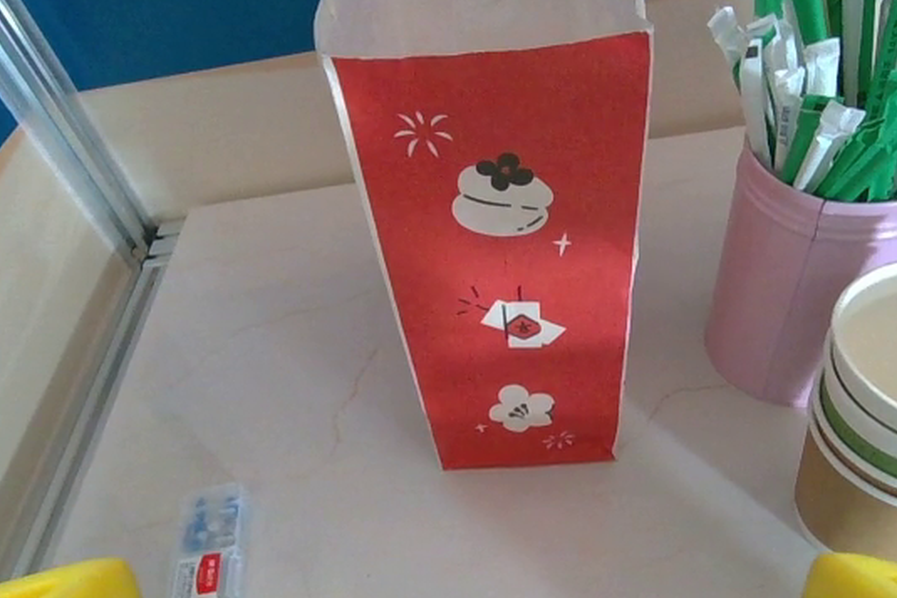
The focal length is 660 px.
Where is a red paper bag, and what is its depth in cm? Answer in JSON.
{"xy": [488, 66], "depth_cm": 21.7}
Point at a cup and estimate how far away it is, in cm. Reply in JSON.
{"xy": [795, 247], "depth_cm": 32.5}
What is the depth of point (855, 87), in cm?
31.7
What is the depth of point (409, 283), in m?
0.299
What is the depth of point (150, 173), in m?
0.640
